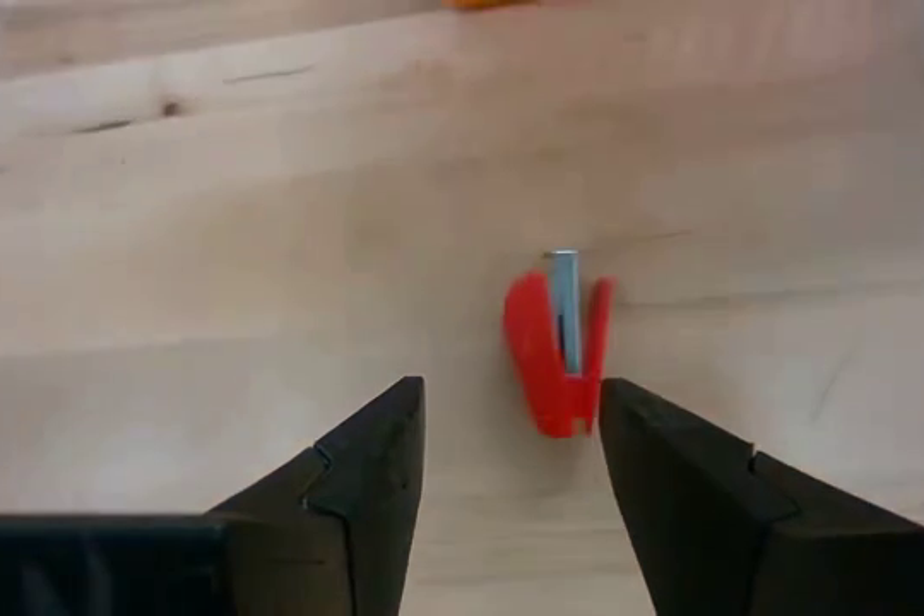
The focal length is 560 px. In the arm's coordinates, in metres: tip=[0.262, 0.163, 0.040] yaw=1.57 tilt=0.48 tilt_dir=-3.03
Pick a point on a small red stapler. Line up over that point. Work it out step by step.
Small red stapler: pixel (556, 346)
Where the gripper would land: (505, 404)
Offset right in the picture ~ 0.012 m
Offset up in the picture ~ 0.014 m
Picture right, in the arm's axes = (cos(yaw), sin(yaw)) = (cos(1.57), sin(1.57)) = (0.001, 1.000)
Picture up, in the arm's axes = (-sin(yaw), cos(yaw)) = (-1.000, 0.001)
Move = offset right * picture right + offset up * picture up = 0.012 * (0.001, 1.000) + 0.014 * (-1.000, 0.001) = (-0.014, 0.012) m
Goal = tip + move = (0.262, 0.163) + (-0.014, 0.012) = (0.248, 0.175) m
Length of the move = sqrt((-0.014)**2 + 0.012**2) = 0.018 m
Lined up before the move (within 0.02 m)? 0.018 < 0.02, so yes
